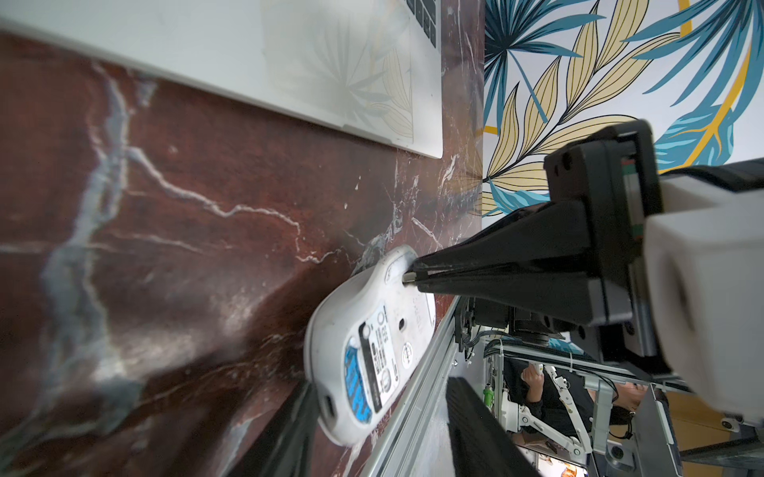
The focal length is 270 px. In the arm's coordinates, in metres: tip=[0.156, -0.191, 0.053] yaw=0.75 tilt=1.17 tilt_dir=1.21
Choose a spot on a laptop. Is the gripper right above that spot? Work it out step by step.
Laptop: at (338, 63)
Where the gripper would land: (352, 380)
Error right in the image ≈ 0.022 m (measured in the arm's xy plane; from this camera angle, the point appears left of the landing spot)
Error up in the image ≈ 0.124 m
Image right, in the arm's axes = (cos(yaw), sin(yaw)) = (cos(0.75), sin(0.75)) = (0.732, 0.682)
Image up, in the arm's axes = (-sin(yaw), cos(yaw)) = (-0.682, 0.732)
Move = error right × image right + error up × image up = 0.022 × (0.732, 0.682) + 0.124 × (-0.682, 0.732) = (-0.068, 0.106) m
Goal = tip + move = (0.156, -0.191) + (-0.068, 0.106) = (0.088, -0.085) m
Length of the move = √((-0.068)² + 0.106²) = 0.126 m
Lined up (within 0.02 m)? 0.126 ≥ 0.02, so no
